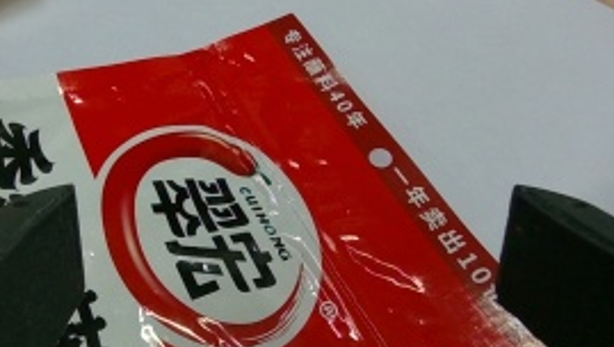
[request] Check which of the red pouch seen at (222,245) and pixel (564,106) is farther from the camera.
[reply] Pixel (564,106).
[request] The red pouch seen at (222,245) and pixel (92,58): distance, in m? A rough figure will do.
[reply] 0.09m.
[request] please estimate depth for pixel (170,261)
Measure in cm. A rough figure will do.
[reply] 14cm.
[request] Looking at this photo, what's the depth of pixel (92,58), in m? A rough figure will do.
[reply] 0.18m.
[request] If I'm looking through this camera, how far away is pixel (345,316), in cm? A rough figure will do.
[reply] 14cm.
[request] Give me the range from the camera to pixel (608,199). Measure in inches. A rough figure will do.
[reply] 9in.
